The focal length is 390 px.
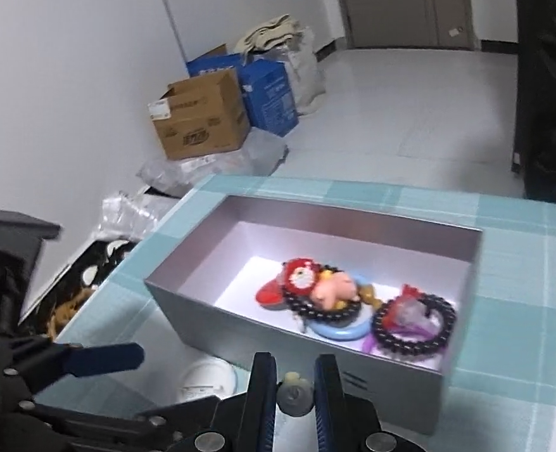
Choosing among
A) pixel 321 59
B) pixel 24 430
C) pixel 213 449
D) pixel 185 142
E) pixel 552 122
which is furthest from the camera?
pixel 321 59

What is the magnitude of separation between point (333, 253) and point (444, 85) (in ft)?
5.514

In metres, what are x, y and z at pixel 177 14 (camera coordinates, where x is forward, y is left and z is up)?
(1.276, 0.377, 0.794)

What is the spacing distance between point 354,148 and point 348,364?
4.014ft

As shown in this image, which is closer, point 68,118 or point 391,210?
point 391,210

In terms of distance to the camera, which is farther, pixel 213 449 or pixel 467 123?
pixel 467 123

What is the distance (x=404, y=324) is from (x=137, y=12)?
1.325 meters

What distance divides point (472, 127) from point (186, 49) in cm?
109.5

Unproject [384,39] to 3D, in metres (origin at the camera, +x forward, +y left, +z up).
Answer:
(2.289, -0.673, 1.233)

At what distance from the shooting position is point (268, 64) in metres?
1.406

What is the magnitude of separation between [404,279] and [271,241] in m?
0.105

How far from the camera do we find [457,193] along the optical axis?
32.3 centimetres

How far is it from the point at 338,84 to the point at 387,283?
179.0cm

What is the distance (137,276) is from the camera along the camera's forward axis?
339 millimetres

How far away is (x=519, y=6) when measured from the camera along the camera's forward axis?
2.268 ft

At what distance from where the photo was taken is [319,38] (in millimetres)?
2261

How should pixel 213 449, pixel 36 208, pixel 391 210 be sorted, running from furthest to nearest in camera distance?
pixel 36 208, pixel 391 210, pixel 213 449

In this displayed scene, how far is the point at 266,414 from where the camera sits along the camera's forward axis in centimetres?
8.5

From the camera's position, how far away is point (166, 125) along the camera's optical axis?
1.188 meters

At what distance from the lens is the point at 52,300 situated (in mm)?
977

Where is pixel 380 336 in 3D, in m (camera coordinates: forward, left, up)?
(0.207, -0.057, -0.061)

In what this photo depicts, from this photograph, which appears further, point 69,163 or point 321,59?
point 321,59

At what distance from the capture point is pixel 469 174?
3.452 feet
